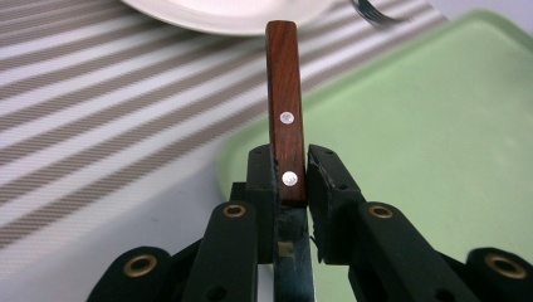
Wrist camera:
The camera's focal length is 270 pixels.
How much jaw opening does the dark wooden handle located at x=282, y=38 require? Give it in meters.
roughly 0.012 m
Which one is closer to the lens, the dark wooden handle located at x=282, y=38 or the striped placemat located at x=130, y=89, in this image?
the dark wooden handle
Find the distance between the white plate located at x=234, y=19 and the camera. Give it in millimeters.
roughly 204 mm
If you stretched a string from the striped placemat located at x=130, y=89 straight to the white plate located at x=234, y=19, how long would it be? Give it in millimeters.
roughly 92 mm
